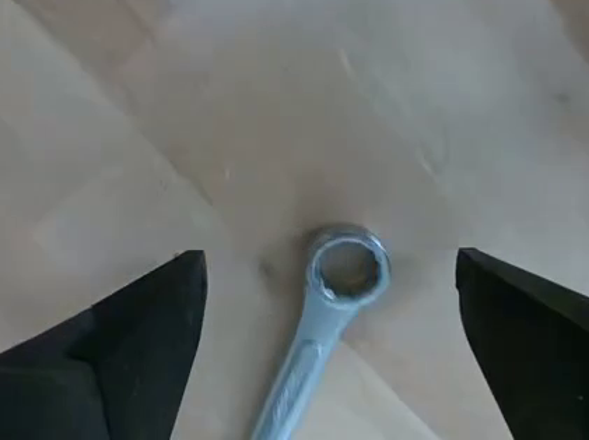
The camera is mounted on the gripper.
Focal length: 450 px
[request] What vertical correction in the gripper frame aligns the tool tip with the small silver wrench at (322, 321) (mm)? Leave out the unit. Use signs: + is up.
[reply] -21
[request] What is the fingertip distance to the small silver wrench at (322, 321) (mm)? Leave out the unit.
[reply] 23
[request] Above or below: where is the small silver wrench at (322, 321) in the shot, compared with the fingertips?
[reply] below
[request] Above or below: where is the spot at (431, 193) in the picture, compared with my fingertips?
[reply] above
